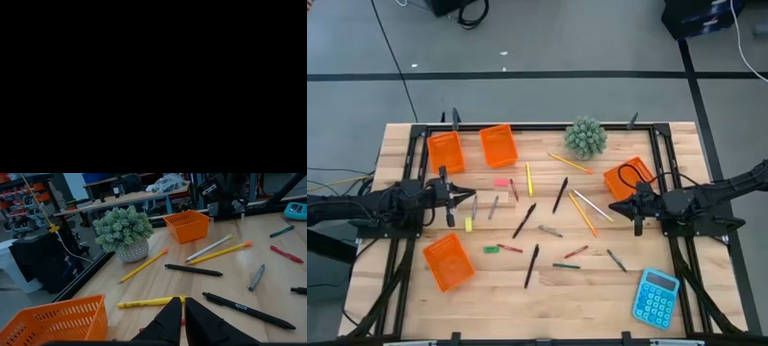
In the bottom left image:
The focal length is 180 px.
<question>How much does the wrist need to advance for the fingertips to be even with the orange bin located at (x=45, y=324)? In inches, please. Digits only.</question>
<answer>6.5</answer>
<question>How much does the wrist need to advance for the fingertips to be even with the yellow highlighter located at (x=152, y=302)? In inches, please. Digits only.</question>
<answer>7.9</answer>
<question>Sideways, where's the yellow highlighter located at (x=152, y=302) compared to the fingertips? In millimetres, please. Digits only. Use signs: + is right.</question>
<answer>-42</answer>
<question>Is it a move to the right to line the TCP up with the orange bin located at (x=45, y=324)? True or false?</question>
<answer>False.</answer>
